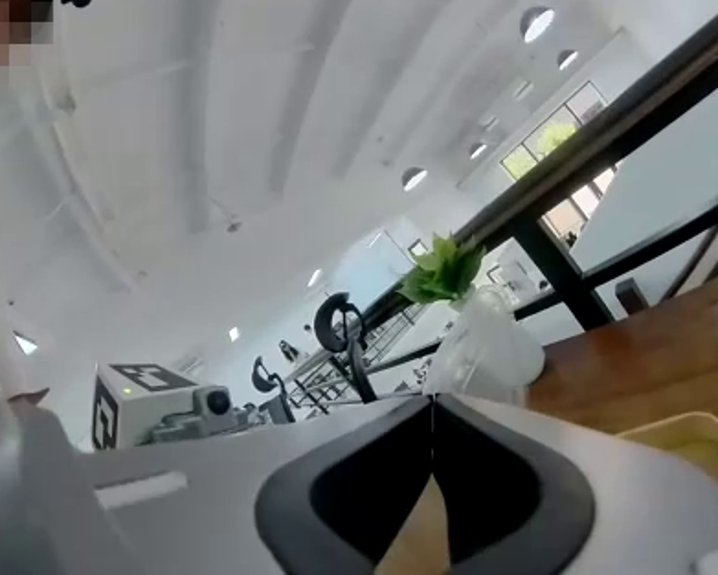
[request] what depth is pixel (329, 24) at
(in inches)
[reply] Roughly 100.6 inches.
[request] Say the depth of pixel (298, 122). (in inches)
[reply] 151.6 inches from the camera.
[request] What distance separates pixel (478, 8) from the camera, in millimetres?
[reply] 2794 millimetres or so.
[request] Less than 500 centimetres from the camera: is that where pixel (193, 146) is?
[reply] Yes
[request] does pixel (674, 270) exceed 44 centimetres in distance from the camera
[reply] Yes
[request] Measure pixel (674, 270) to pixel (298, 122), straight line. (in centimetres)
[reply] Straight line: 474.3 centimetres.
